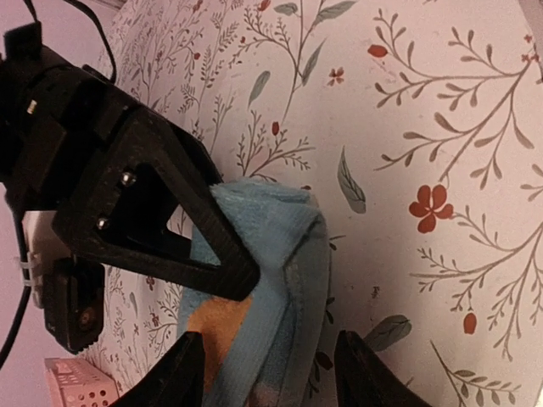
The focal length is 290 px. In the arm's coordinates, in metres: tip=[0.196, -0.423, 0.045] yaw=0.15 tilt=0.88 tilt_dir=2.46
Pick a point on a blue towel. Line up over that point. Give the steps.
Blue towel: at (263, 369)
Where the gripper would land: (269, 345)
Offset right in the image ~ -0.003 m
Offset up in the image ~ -0.011 m
Image right, in the arm's axes = (cos(yaw), sin(yaw)) = (cos(0.15), sin(0.15)) = (0.989, 0.149)
Image up, in the arm's axes = (-sin(yaw), cos(yaw)) = (-0.149, 0.989)
Move = offset right * image right + offset up * image up = -0.003 * (0.989, 0.149) + (-0.011) * (-0.149, 0.989) = (-0.001, -0.011) m
Target = tip + move = (0.196, -0.423) + (-0.001, -0.011) = (0.195, -0.434) m
Length of the move = sqrt((-0.001)**2 + (-0.011)**2) = 0.011 m
Already lined up (within 0.02 m)? 0.011 < 0.02, so yes
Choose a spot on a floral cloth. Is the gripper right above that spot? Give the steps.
Floral cloth: at (396, 109)
Where the gripper would land: (269, 345)
Offset right in the image ~ 0.040 m
Offset up in the image ~ 0.093 m
Image right, in the arm's axes = (cos(yaw), sin(yaw)) = (cos(0.15), sin(0.15)) = (0.989, 0.149)
Image up, in the arm's axes = (-sin(yaw), cos(yaw)) = (-0.149, 0.989)
Move = offset right * image right + offset up * image up = 0.040 * (0.989, 0.149) + 0.093 * (-0.149, 0.989) = (0.026, 0.098) m
Target = tip + move = (0.196, -0.423) + (0.026, 0.098) = (0.222, -0.325) m
Length of the move = sqrt(0.026**2 + 0.098**2) = 0.101 m
Lined up (within 0.02 m)? 0.101 >= 0.02, so no
